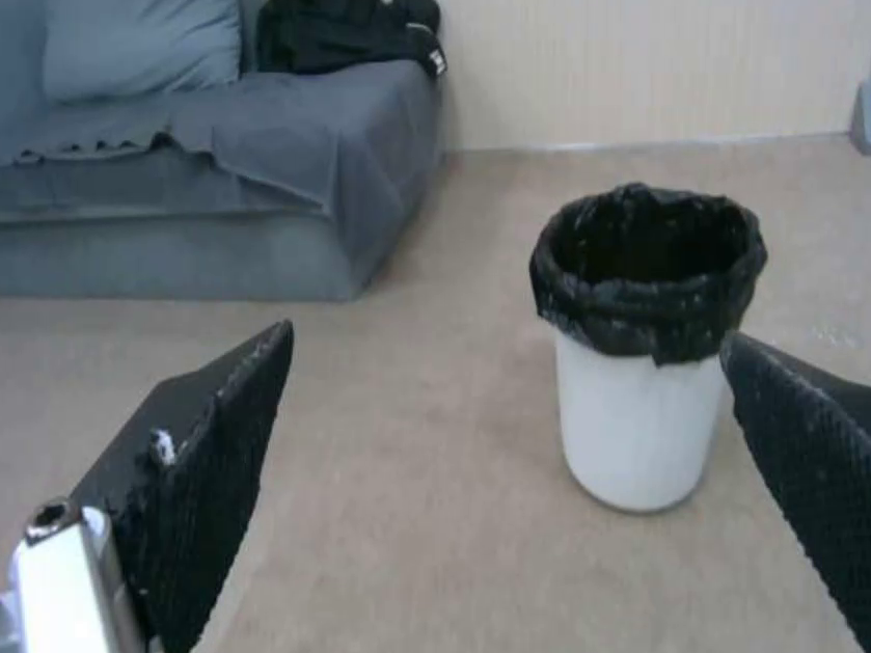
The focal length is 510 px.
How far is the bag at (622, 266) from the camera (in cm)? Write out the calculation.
Actual size ≈ 24.0 cm
Opposite edges: (535, 249), (752, 293)
Apparent size = √((752 - 535)² + (293 - 249)²) = 221 px
Depth = focal length × actual size / apparent size = 510 × 24.0 / 221 = 55.4 cm
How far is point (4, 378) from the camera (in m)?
1.110
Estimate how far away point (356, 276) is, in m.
1.136
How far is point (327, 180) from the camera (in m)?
0.997
